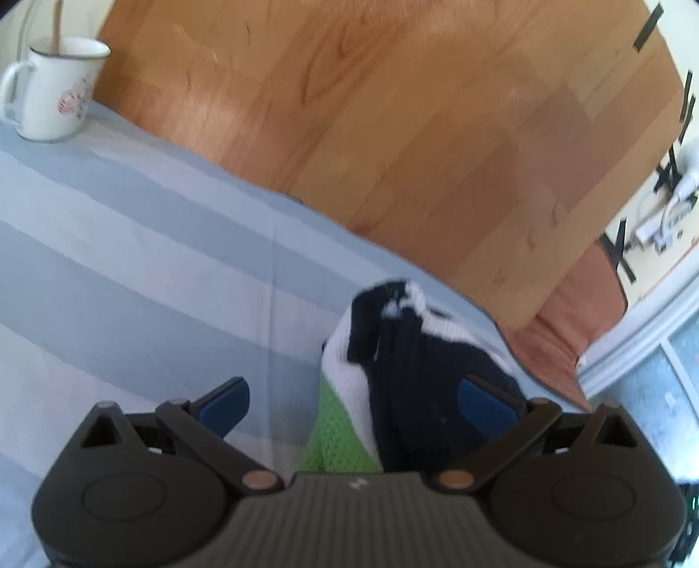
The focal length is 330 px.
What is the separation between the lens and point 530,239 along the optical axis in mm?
462

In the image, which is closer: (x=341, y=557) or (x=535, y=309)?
(x=341, y=557)

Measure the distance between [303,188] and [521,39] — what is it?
1.040 feet

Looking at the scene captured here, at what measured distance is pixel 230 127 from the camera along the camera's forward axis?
12.70 inches

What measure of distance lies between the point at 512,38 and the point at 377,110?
184mm

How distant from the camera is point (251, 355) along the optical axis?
0.642 ft

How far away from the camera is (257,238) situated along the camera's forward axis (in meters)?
0.282

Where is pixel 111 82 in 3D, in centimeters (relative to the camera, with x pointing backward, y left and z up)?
(-25.2, 26.3, 22.9)

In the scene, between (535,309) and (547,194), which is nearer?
(547,194)

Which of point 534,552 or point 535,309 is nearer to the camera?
point 534,552

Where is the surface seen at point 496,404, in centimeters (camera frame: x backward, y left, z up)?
(-10.0, -4.9, -4.0)

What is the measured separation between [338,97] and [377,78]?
0.046m

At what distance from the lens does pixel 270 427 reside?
170 mm

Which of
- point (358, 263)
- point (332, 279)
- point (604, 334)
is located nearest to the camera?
point (332, 279)

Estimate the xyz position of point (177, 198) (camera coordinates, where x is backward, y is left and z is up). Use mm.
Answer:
(-251, 143, 73)

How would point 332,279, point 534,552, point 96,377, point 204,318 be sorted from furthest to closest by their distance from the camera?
1. point 332,279
2. point 204,318
3. point 96,377
4. point 534,552

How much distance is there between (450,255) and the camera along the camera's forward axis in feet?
1.547

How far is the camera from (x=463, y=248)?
46.5 cm

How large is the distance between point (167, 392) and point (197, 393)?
1.7cm

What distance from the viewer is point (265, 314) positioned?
22.6cm

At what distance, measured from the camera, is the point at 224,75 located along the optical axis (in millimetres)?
283

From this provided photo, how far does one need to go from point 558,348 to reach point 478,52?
0.575 m

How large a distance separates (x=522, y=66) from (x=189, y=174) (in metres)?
0.377
